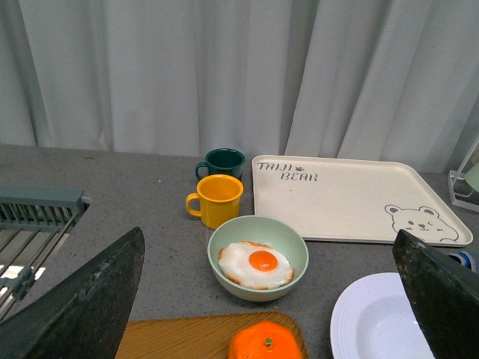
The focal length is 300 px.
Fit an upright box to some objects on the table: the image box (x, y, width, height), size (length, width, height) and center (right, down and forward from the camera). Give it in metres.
1. green bowl: [207, 215, 102, 87], [0.135, 0.131, 0.054], [0.024, 0.119, 0.418] m

